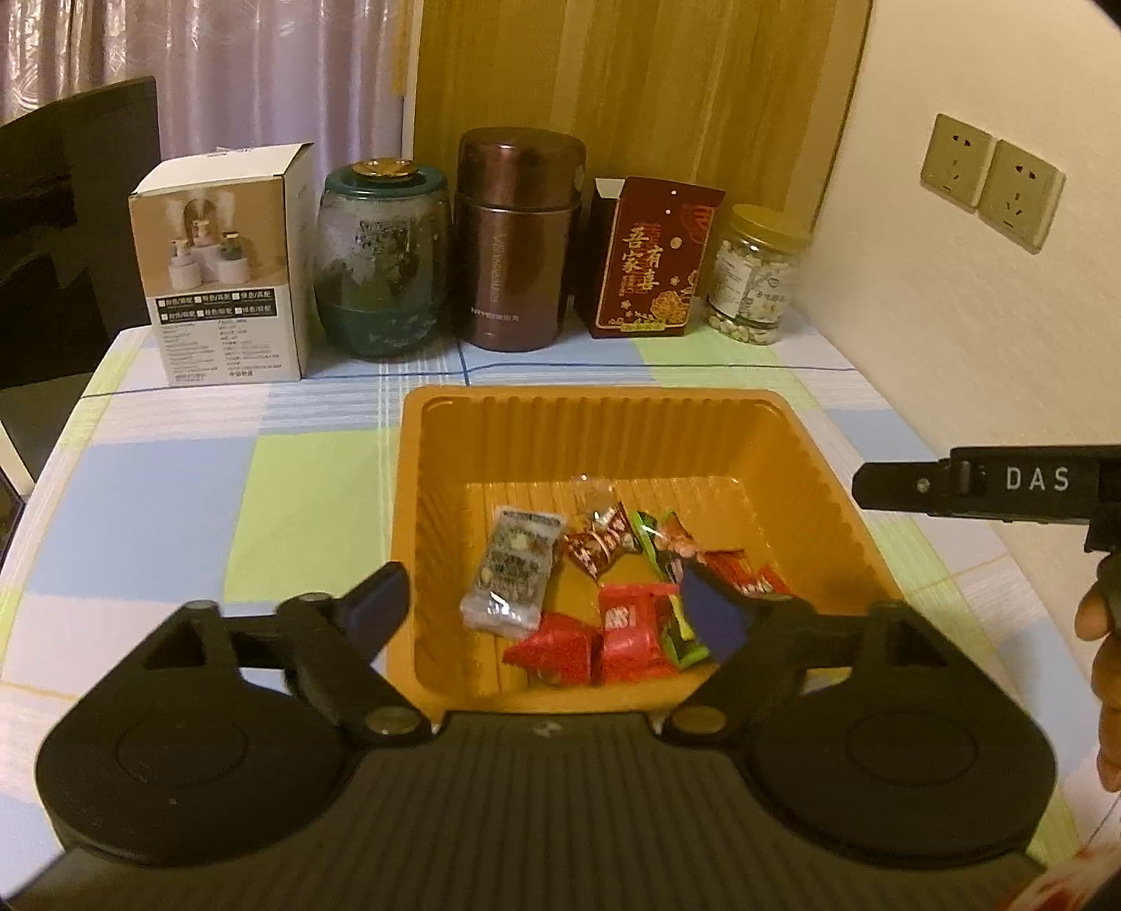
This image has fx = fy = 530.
> Rotate the picture so its left edge becomes the top. Is the nut jar now above or below the grey packet at [513, 568]?
below
> If this photo were rotated 180 degrees, would the nut jar end up to the left or right of the brown canister?
left
> If the robot must leave behind whichever item appears nearer the bottom of the photo, which of the nut jar or the grey packet at [513, 568] does it take?
the nut jar
> Turn the image upside down: which of the grey packet at [513, 568] or the brown canister would now appear lower?
the brown canister
> Turn this picture through a half turn: is the white box at [225, 267] then on the right or left of it?
right
